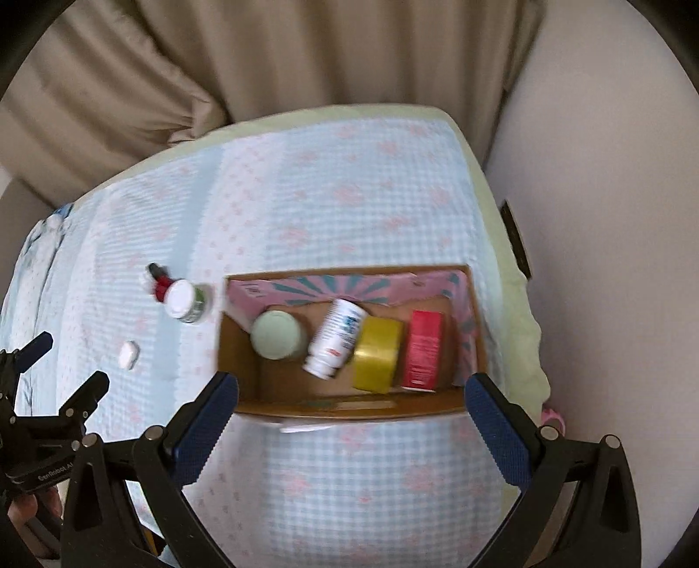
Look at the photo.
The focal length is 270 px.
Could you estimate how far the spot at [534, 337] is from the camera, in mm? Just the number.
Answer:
356
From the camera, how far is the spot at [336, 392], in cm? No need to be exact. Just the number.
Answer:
35
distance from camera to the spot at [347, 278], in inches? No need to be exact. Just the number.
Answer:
12
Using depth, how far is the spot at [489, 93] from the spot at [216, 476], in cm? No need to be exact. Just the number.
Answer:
100
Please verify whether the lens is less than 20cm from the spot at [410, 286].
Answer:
No.
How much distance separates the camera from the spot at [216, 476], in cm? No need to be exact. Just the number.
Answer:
32
